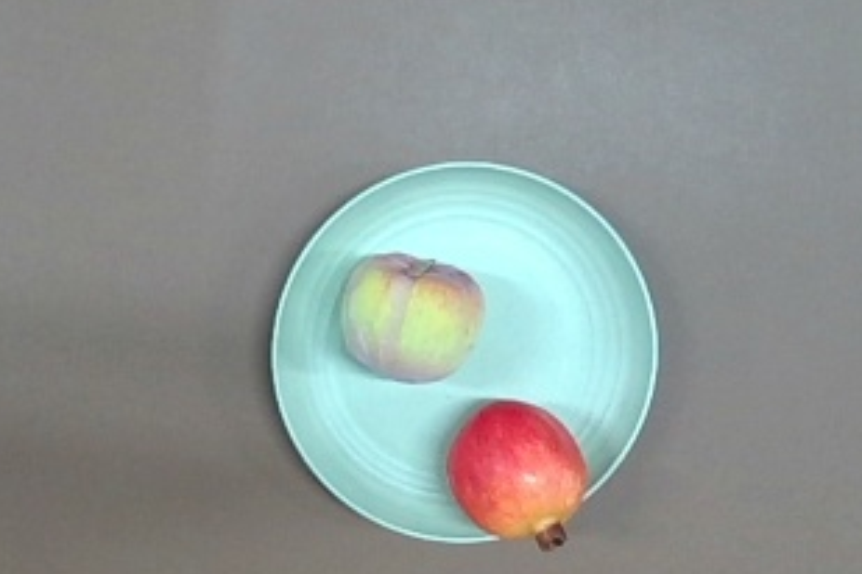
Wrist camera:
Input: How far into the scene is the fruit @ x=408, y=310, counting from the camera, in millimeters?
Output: 577 mm
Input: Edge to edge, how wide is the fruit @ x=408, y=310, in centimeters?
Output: 7.6 cm
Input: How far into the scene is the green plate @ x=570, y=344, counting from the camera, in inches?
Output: 25.4 in
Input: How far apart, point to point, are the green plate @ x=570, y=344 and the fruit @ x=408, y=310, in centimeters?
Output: 12.2 cm
